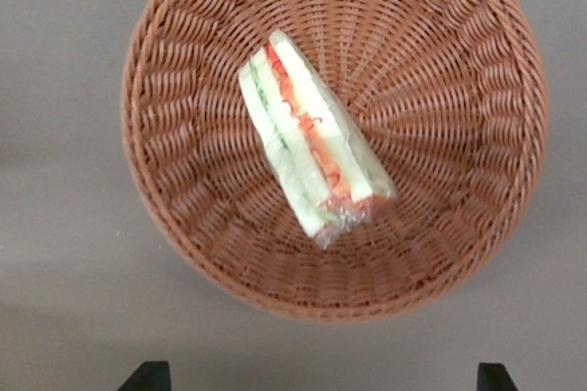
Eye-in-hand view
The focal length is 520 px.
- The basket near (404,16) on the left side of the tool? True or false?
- False
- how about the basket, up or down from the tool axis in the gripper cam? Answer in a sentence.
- For pointing at the basket, the required shift in the wrist image is up.
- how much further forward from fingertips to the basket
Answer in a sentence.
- Ignoring sideways offset, the basket is ahead of the fingertips along the approach axis by 236 millimetres.
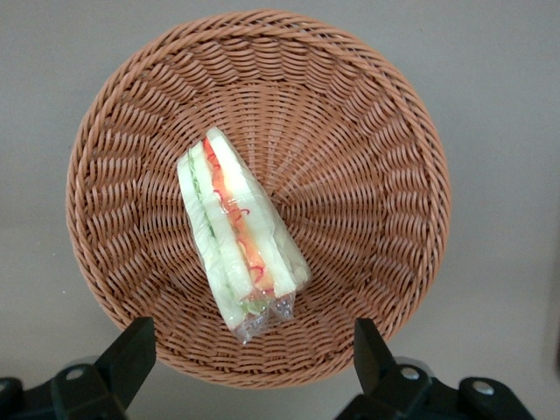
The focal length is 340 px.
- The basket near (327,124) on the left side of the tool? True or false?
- False
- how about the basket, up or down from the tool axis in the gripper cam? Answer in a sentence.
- For pointing at the basket, the required shift in the wrist image is up.
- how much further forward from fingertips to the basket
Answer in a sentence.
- Ignoring sideways offset, the basket is ahead of the fingertips along the approach axis by 138 millimetres.
